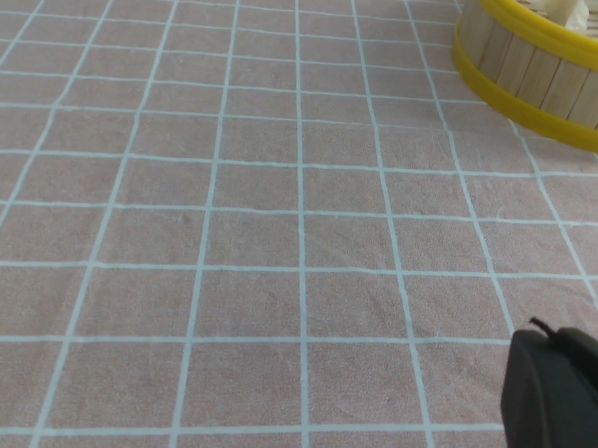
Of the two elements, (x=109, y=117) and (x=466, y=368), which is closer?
(x=466, y=368)

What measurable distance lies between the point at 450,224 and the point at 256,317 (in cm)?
11.8

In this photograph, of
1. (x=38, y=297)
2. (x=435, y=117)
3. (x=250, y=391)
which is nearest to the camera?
(x=250, y=391)

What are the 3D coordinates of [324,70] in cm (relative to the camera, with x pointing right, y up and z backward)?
(1.8, 10.9, -40.0)

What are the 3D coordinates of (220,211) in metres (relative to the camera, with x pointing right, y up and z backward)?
(-0.040, 0.006, -0.291)

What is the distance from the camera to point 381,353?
237 millimetres

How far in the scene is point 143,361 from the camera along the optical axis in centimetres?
22.8

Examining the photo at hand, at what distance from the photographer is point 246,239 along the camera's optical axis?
279 mm

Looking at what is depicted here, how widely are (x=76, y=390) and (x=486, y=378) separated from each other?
163mm

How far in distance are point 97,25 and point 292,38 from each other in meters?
0.141

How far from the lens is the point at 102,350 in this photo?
230 mm

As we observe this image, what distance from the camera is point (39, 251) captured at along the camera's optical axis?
26.5cm

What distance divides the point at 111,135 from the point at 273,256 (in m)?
0.129

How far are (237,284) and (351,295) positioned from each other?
0.052 meters

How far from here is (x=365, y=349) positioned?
238 mm

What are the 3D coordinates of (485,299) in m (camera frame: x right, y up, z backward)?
(0.088, -0.036, -0.262)

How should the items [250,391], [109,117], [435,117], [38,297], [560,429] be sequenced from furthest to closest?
[435,117] > [109,117] > [38,297] > [250,391] > [560,429]

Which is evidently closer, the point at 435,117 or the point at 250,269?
the point at 250,269

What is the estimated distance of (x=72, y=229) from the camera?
0.276 meters

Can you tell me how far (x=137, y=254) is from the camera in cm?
26.7

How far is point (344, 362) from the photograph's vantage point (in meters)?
0.233

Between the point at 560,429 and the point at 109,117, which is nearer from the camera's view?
the point at 560,429

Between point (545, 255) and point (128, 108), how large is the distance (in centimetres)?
25.4
